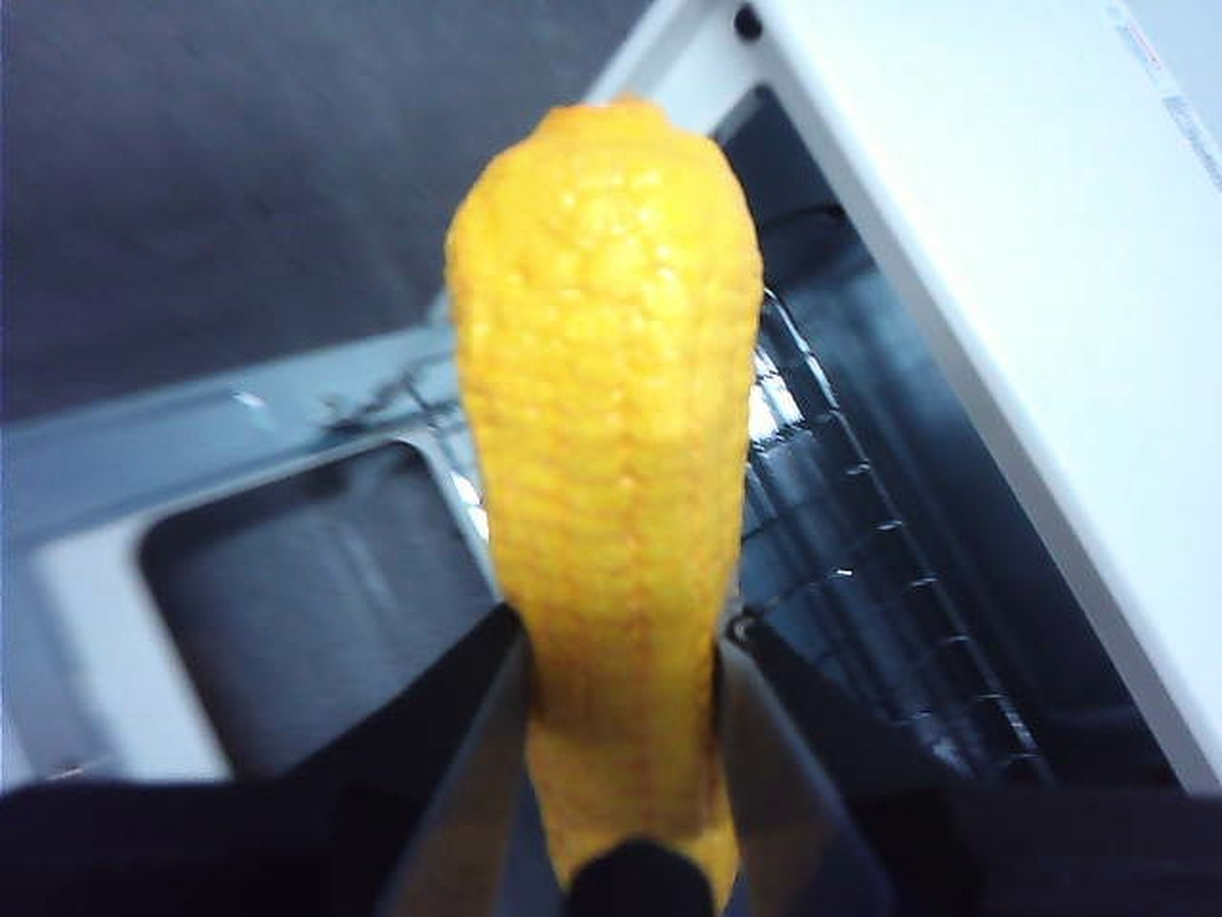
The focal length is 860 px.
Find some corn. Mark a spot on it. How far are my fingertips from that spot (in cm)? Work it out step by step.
Where the fingertips would meet: pixel (625, 621), depth ≈ 13.4 cm
Corn: pixel (602, 423), depth ≈ 9.6 cm
Ahead = object depth − fingertip depth = 9.6 − 13.4 = -3.8 cm
Right of the fingertips ≈ -0.3 cm
Down from the fingertips ≈ -3.0 cm
Total distance = √(ahead² + right² + down²) = √((-3.8)² + (-0.3)² + (-3.0)²) = 4.9 cm
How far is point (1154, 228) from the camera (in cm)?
23.0
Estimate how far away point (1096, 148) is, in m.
0.23
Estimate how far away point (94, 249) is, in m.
0.29
